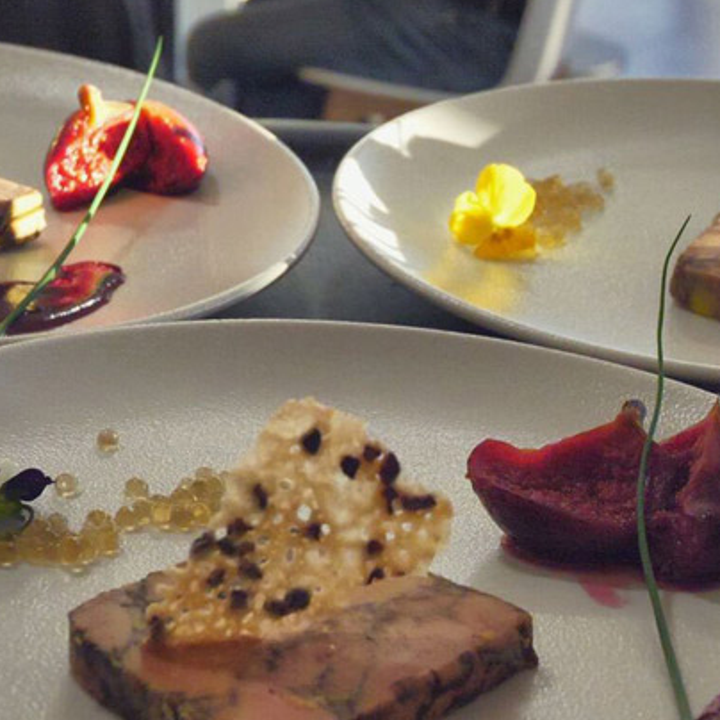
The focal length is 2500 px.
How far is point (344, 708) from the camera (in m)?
0.46
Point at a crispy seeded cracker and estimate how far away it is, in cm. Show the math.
Location: (300, 531)
Endpoints: (150, 631), (400, 464)
Apparent size = sqrt((400 - 150)^2 + (631 - 464)^2) = 301 px
Real size ≈ 5.7 cm
Distance = focal length * real size / apparent size = 2500 * 5.7 / 301 = 47.3 cm
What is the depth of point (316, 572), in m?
0.48
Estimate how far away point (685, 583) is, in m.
0.52
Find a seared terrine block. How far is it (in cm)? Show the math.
Location: (298, 679)
Endpoints: (98, 701), (533, 654)
Apparent size = sqrt((533 - 98)^2 + (701 - 654)^2) = 438 px
Real size ≈ 8.2 cm
Distance = focal length * real size / apparent size = 2500 * 8.2 / 438 = 46.8 cm
